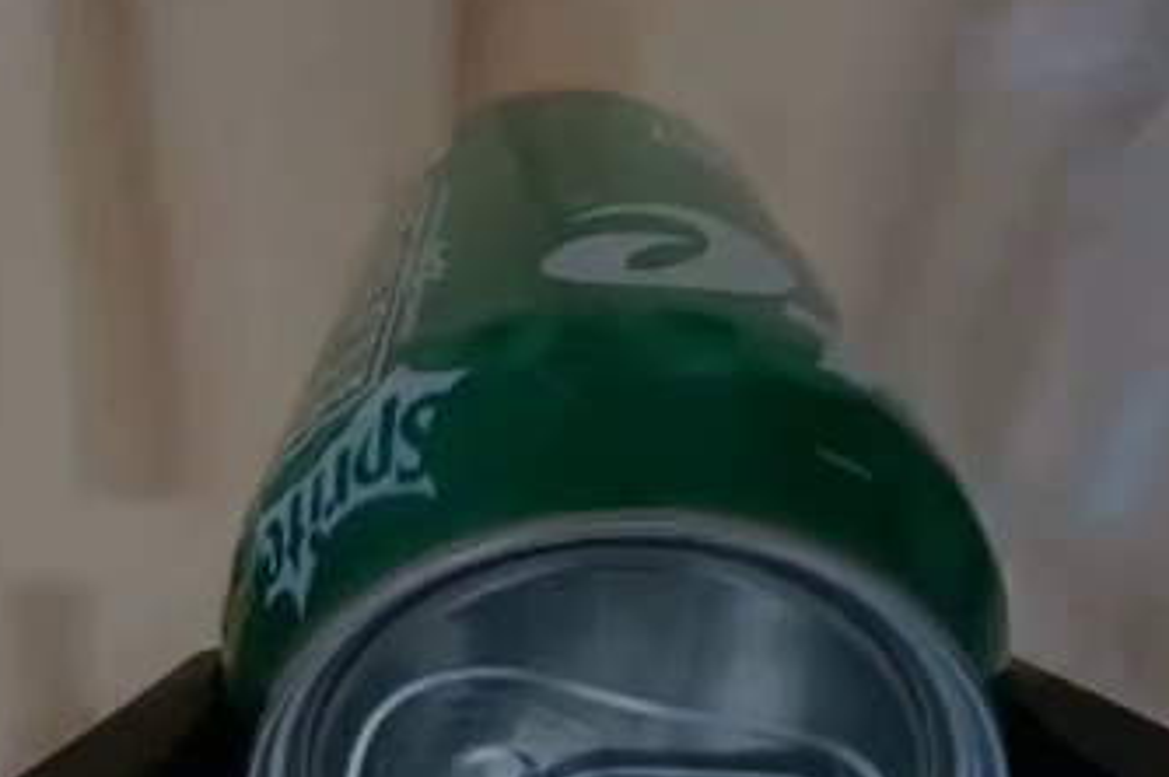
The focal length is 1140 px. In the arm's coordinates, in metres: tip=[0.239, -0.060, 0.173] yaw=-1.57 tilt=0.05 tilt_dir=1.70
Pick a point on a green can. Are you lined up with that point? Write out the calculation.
Green can: at (624, 533)
Spot straight below the gripper: (563, 706)
Gap right in the picture ≈ 0.003 m
Gap up in the picture ≈ 0.027 m
Picture right, in the arm's axes = (cos(yaw), sin(yaw)) = (cos(-1.57), sin(-1.57)) = (0.001, -1.000)
Picture up, in the arm's axes = (-sin(yaw), cos(yaw)) = (1.000, 0.001)
Move = gap right · picture right + gap up · picture up = 0.003 · (0.001, -1.000) + 0.027 · (1.000, 0.001) = (0.027, -0.003) m
Target = tip + move = (0.239, -0.060) + (0.027, -0.003) = (0.266, -0.063) m
Distance to move = √(0.027² + (-0.003)²) = 0.027 m
Lined up (within 0.02 m)? 0.027 ≥ 0.02, so no
